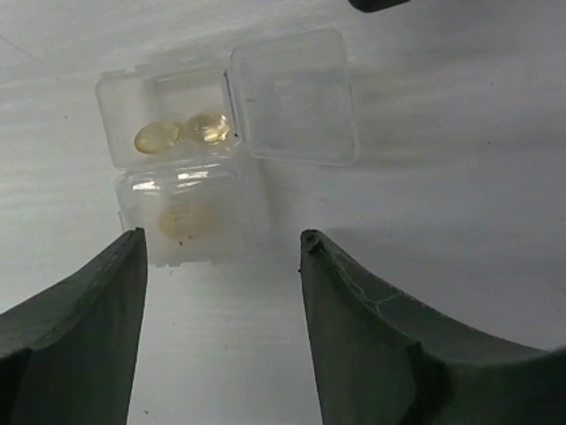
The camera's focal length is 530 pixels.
**How far from the spot at pixel [473, 22] is the spot at pixel [358, 73] in millimetres? Digits only.**
31

**Please report the distance between the lens and the spot at pixel [106, 399]. Answer in millimetres. Digits only.**
97

**How far away does the spot at pixel [531, 214] sit from the point where this was shot in millimetres? Digits only.**
150

**Depth of the spot at pixel [473, 22] from the viewer in millimetres? Digits only.**
137

